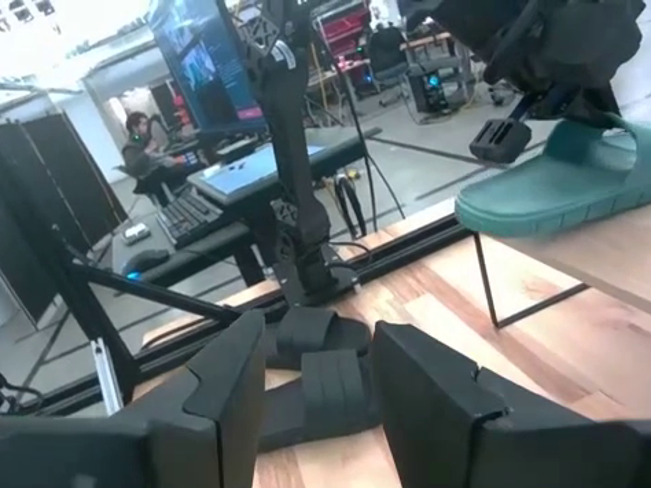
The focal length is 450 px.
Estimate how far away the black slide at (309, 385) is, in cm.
49.8
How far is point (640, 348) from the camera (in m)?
0.454
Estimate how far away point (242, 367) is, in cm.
7.4
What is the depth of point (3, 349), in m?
3.707
